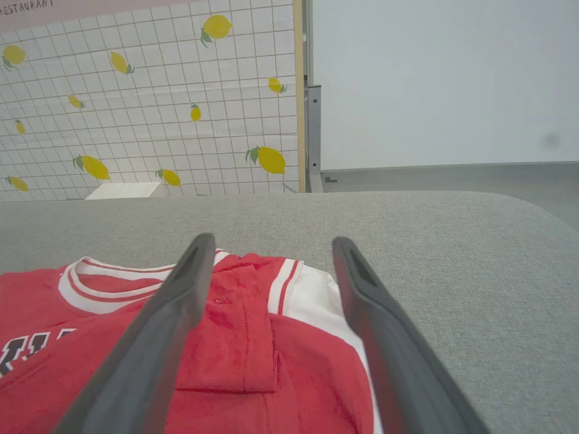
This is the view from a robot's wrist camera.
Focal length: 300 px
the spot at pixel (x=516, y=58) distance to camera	90.8 centimetres.
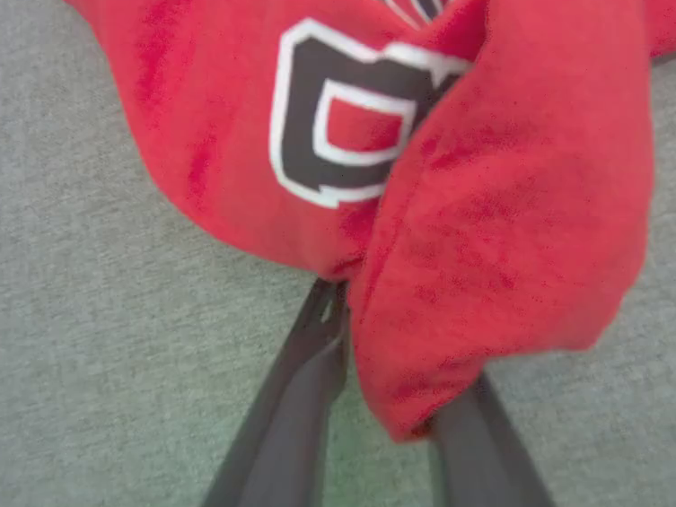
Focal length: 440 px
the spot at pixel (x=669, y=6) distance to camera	8.7 centimetres.
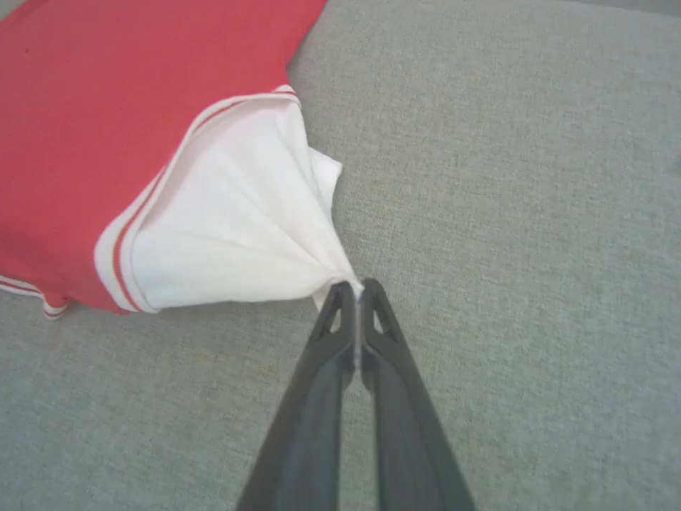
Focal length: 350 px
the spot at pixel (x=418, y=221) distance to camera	18.2 centimetres.
